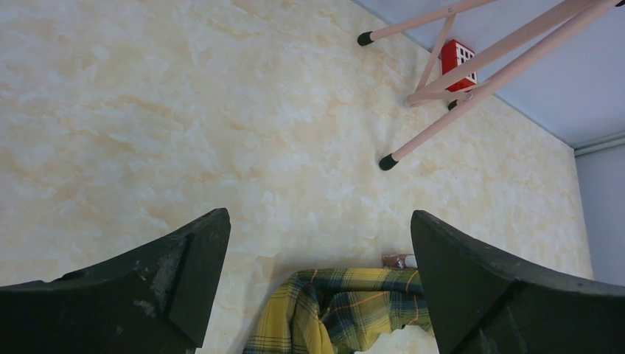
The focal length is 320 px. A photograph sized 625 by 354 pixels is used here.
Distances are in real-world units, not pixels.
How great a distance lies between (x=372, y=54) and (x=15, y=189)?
1.627ft

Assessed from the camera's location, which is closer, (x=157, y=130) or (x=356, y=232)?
(x=157, y=130)

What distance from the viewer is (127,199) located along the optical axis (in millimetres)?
308

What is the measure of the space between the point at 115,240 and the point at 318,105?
0.296 meters

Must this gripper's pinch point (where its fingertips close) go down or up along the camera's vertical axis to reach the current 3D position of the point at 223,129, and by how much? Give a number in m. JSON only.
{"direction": "up", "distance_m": 0.075}

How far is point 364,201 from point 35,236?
1.172ft

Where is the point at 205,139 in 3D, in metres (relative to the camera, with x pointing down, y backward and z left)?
(-0.042, -0.361, 0.127)

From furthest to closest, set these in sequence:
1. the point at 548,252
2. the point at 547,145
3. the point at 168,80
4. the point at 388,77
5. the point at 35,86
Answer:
the point at 547,145, the point at 548,252, the point at 388,77, the point at 168,80, the point at 35,86

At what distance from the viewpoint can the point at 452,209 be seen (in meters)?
0.541

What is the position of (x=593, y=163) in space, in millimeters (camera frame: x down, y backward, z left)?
(-37, -840, -737)

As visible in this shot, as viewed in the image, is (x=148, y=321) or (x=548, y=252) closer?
(x=148, y=321)

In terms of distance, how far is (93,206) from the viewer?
0.293 m

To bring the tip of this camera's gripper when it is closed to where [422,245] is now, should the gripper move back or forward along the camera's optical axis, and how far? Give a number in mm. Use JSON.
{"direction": "back", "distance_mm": 18}

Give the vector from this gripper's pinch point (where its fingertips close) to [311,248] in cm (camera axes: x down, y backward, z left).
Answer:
(6.8, -24.3, 0.8)

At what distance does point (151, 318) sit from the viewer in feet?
0.273

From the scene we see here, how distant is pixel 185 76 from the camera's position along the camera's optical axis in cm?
36.8

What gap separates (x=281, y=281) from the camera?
364 millimetres

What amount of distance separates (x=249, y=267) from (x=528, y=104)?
75.8 centimetres

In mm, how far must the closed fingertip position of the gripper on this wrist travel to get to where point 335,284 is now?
233

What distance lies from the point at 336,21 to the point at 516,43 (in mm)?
271

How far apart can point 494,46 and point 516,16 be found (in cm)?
26.4

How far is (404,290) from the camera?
1.315ft

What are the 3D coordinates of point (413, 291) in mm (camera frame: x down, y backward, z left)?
(144, -400, -120)

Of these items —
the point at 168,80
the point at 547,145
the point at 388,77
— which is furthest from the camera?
the point at 547,145

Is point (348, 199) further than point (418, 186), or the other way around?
point (418, 186)

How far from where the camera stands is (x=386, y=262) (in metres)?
0.432

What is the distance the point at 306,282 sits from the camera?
0.322 meters
